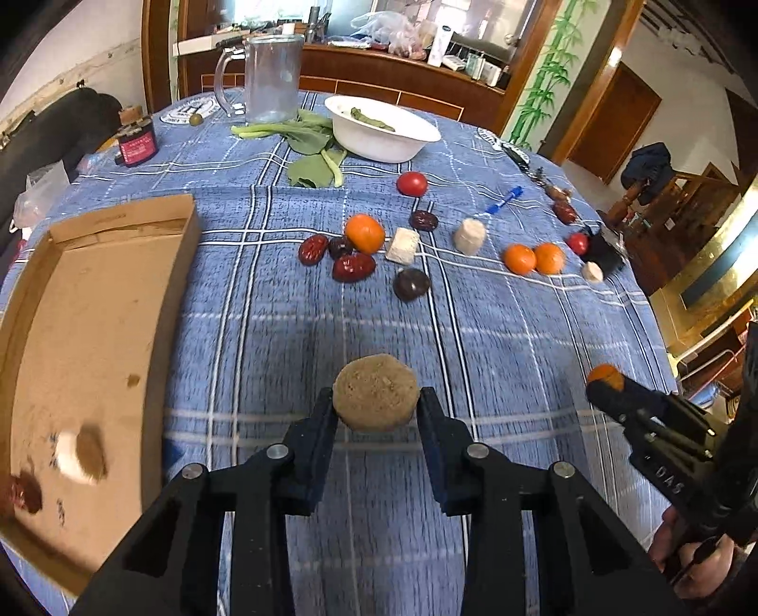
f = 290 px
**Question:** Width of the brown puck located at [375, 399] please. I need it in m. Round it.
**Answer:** About 0.03m.

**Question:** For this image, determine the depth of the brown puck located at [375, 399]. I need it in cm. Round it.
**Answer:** About 10cm.

